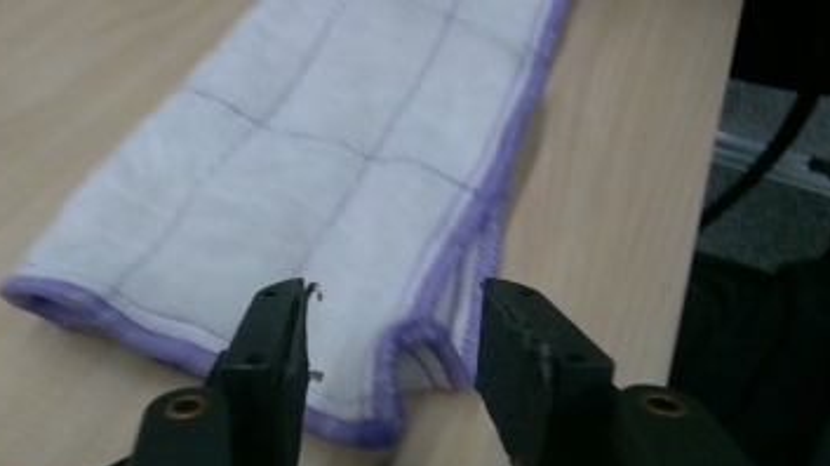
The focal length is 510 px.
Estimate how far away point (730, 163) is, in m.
1.058
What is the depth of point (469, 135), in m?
0.195
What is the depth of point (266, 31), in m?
0.227
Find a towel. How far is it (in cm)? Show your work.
Pixel: (316, 168)
Opposite edges: (126, 139), (499, 234)
Apparent size = √((499 − 126)² + (234 − 139)²) = 385 px
Real size ≈ 13.9 cm
Distance = focal length × real size ÷ apparent size = 510 × 13.9 ÷ 385 = 18.4 cm
